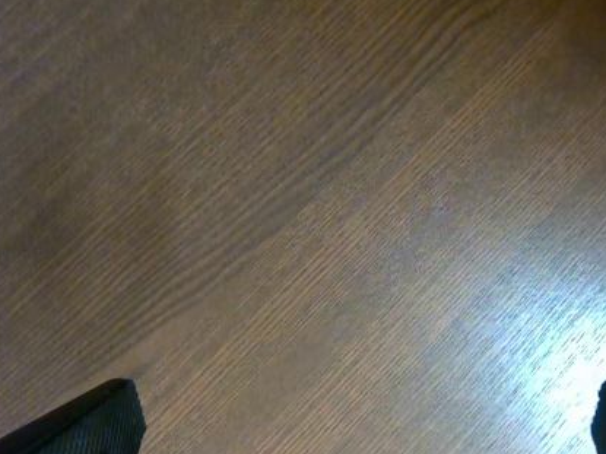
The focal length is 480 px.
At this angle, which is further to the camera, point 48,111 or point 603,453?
point 48,111

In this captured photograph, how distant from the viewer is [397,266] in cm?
24.9

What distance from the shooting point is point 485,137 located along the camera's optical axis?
0.828ft

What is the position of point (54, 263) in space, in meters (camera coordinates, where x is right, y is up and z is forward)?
(-0.122, -0.018, 0.251)

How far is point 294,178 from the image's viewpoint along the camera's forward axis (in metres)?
0.252

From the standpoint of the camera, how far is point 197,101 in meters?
0.255

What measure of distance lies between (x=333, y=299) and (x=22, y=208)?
0.531 feet

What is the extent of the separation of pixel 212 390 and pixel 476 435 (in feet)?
0.465

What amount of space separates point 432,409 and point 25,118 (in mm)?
257

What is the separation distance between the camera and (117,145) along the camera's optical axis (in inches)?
10.01

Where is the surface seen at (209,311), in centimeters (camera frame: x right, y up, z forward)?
(-4.7, -4.3, 24.9)

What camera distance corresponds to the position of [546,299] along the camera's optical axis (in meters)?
0.247

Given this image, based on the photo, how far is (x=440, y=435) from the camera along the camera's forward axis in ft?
0.800

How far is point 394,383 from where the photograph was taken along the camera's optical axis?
24.6 cm

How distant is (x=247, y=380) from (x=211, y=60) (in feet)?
0.549

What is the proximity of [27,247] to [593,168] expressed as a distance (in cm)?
30.4

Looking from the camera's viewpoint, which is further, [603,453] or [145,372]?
[145,372]

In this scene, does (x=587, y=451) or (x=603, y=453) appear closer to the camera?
(x=603, y=453)

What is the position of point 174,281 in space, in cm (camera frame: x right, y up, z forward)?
(-6.4, -2.7, 25.0)

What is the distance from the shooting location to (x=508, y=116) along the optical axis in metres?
0.253

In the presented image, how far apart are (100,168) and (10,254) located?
60 mm
